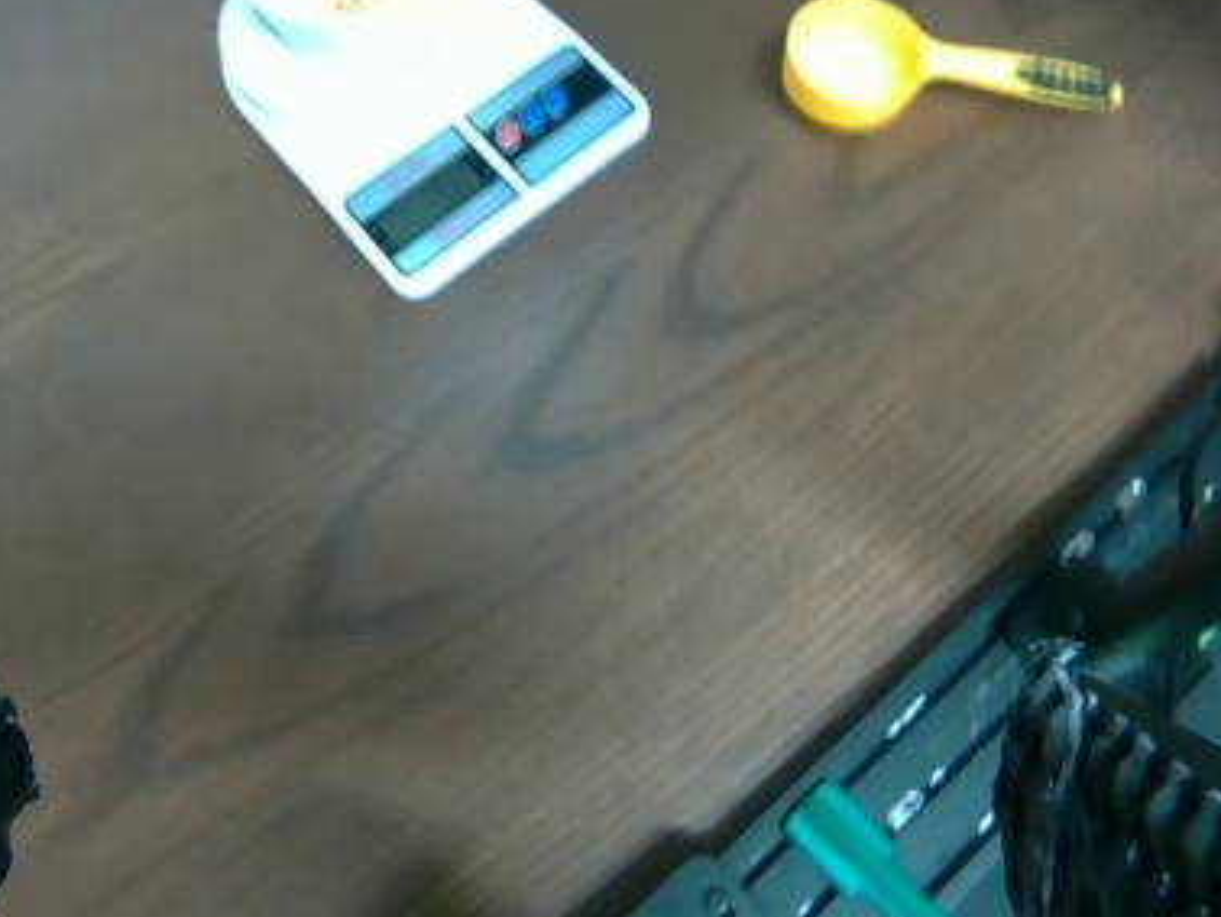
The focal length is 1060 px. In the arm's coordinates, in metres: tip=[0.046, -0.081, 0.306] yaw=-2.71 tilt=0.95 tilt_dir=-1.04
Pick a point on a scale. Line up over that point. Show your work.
Scale: pixel (448, 118)
Where the gripper would land: (635, 872)
Gap right in the image ≈ -0.074 m
Gap up in the image ≈ 0.330 m
Image right, in the arm's axes = (cos(yaw), sin(yaw)) = (cos(-2.71), sin(-2.71)) = (-0.908, -0.418)
Image up, in the arm's axes = (-sin(yaw), cos(yaw)) = (0.418, -0.908)
Move = gap right * image right + gap up * image up = -0.074 * (-0.908, -0.418) + 0.330 * (0.418, -0.908) = (0.205, -0.269) m
Target = tip + move = (0.046, -0.081) + (0.205, -0.269) = (0.251, -0.350) m
Distance to move = sqrt(0.205^2 + (-0.269)^2) = 0.338 m
Lined up before the move (within 0.02 m)? 0.338 >= 0.02, so no
